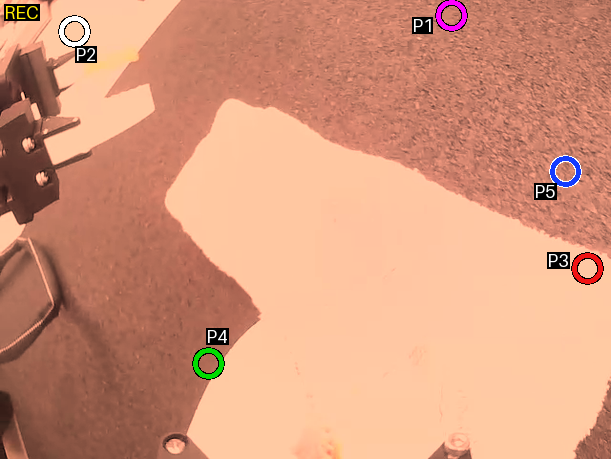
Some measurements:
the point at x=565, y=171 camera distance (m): 0.20
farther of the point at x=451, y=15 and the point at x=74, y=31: point at x=74, y=31
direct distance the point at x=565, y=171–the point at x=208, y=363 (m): 0.20
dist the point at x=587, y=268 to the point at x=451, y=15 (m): 0.17
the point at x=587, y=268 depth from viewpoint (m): 0.18
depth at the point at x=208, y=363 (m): 0.27
